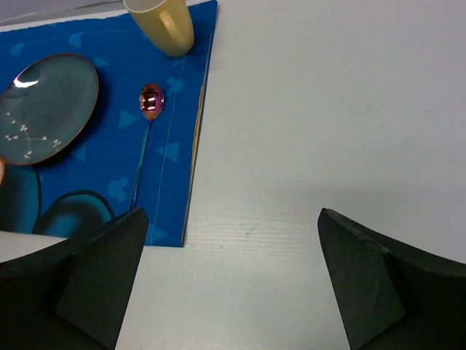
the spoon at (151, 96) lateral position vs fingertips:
Left by 121 millimeters
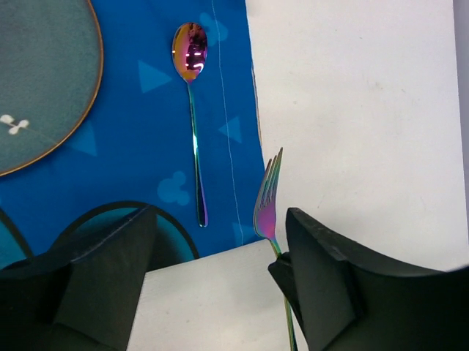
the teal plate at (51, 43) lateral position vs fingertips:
Left by 144 millimeters
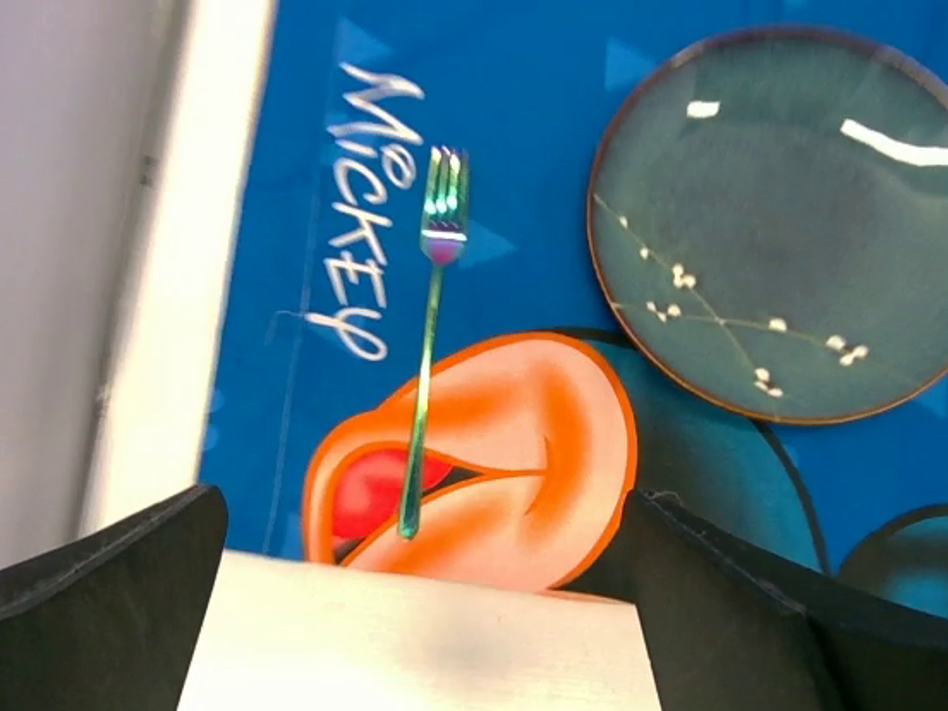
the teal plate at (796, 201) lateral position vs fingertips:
Right by 194 millimeters
